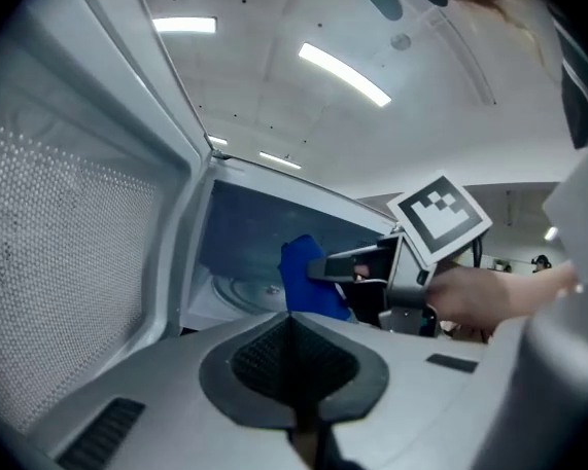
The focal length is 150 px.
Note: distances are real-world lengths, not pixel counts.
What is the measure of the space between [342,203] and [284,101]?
4039mm

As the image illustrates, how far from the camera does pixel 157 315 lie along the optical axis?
0.115 metres

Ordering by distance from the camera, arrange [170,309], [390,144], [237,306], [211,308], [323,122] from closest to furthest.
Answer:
[170,309] → [211,308] → [237,306] → [390,144] → [323,122]

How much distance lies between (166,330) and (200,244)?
4.40 inches

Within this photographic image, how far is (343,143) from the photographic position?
12.561 feet

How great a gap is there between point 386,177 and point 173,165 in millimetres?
3724

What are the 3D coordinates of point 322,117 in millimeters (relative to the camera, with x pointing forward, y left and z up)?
(3144, -699, 2783)

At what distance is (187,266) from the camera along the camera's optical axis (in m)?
0.163

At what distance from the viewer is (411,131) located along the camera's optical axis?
2.275 m

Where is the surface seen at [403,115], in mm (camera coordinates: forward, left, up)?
(2255, -2168, 2351)

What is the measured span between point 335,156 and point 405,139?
2.295 meters

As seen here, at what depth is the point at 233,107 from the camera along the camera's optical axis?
128.03 inches

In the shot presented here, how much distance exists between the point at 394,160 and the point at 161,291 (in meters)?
3.746

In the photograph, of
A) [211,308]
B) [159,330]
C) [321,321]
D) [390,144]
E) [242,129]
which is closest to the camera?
[321,321]

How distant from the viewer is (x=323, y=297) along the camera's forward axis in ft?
0.563

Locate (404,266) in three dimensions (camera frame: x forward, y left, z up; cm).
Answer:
(10.7, -8.6, -2.5)

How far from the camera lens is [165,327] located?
0.120 meters

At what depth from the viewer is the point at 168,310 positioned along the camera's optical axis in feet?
0.416

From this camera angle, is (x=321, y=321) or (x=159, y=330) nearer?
(x=321, y=321)

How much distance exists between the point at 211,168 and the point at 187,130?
79 mm

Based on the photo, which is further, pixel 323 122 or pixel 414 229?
pixel 323 122

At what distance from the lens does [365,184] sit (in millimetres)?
3586

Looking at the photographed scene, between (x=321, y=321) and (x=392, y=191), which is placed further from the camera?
(x=392, y=191)
